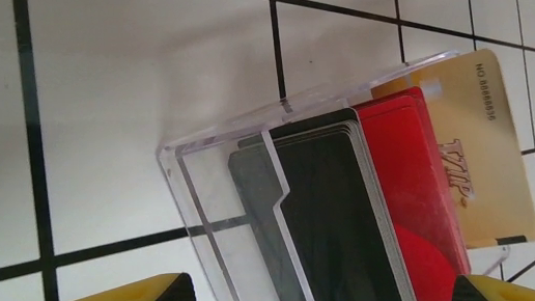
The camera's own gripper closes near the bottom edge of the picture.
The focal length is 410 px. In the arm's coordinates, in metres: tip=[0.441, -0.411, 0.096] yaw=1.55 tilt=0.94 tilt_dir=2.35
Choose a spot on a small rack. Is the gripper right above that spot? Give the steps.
Small rack: pixel (210, 203)
Going straight down, the gripper lands at: (171, 260)
Gap right in the picture ~ 0.016 m
Gap up in the picture ~ 0.021 m
Picture right, in the arm's axes = (cos(yaw), sin(yaw)) = (cos(1.55), sin(1.55)) = (0.021, 1.000)
Picture up, in the arm's axes = (-sin(yaw), cos(yaw)) = (-1.000, 0.021)
Move = gap right * picture right + gap up * picture up = 0.016 * (0.021, 1.000) + 0.021 * (-1.000, 0.021) = (-0.021, 0.016) m
Target = tip + move = (0.441, -0.411) + (-0.021, 0.016) = (0.420, -0.395) m
Distance to move = sqrt((-0.021)**2 + 0.016**2) = 0.026 m
Lined up (within 0.02 m)? 0.026 >= 0.02, so no
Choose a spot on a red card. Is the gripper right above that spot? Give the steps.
Red card: pixel (418, 183)
Going straight down, the gripper lands at: (171, 260)
Gap right in the picture ~ 0.071 m
Gap up in the picture ~ 0.029 m
Picture right, in the arm's axes = (cos(yaw), sin(yaw)) = (cos(1.55), sin(1.55)) = (0.021, 1.000)
Picture up, in the arm's axes = (-sin(yaw), cos(yaw)) = (-1.000, 0.021)
Move = gap right * picture right + gap up * picture up = 0.071 * (0.021, 1.000) + 0.029 * (-1.000, 0.021) = (-0.028, 0.072) m
Target = tip + move = (0.441, -0.411) + (-0.028, 0.072) = (0.413, -0.339) m
Distance to move = sqrt((-0.028)**2 + 0.072**2) = 0.077 m
Lined up (within 0.02 m)? 0.077 >= 0.02, so no
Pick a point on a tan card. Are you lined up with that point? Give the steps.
Tan card: pixel (490, 152)
Going straight down, the gripper lands at: (171, 260)
Gap right in the picture ~ 0.111 m
Gap up in the picture ~ 0.044 m
Picture right, in the arm's axes = (cos(yaw), sin(yaw)) = (cos(1.55), sin(1.55)) = (0.021, 1.000)
Picture up, in the arm's axes = (-sin(yaw), cos(yaw)) = (-1.000, 0.021)
Move = gap right * picture right + gap up * picture up = 0.111 * (0.021, 1.000) + 0.044 * (-1.000, 0.021) = (-0.042, 0.112) m
Target = tip + move = (0.441, -0.411) + (-0.042, 0.112) = (0.399, -0.299) m
Distance to move = sqrt((-0.042)**2 + 0.112**2) = 0.120 m
Lined up (within 0.02 m)? 0.120 >= 0.02, so no
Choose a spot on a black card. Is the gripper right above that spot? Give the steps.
Black card: pixel (330, 235)
Going straight down, the gripper lands at: (171, 260)
Gap right in the picture ~ 0.038 m
Gap up in the picture ~ 0.011 m
Picture right, in the arm's axes = (cos(yaw), sin(yaw)) = (cos(1.55), sin(1.55)) = (0.021, 1.000)
Picture up, in the arm's axes = (-sin(yaw), cos(yaw)) = (-1.000, 0.021)
Move = gap right * picture right + gap up * picture up = 0.038 * (0.021, 1.000) + 0.011 * (-1.000, 0.021) = (-0.010, 0.038) m
Target = tip + move = (0.441, -0.411) + (-0.010, 0.038) = (0.431, -0.373) m
Distance to move = sqrt((-0.010)**2 + 0.038**2) = 0.039 m
Lined up (within 0.02 m)? 0.039 >= 0.02, so no
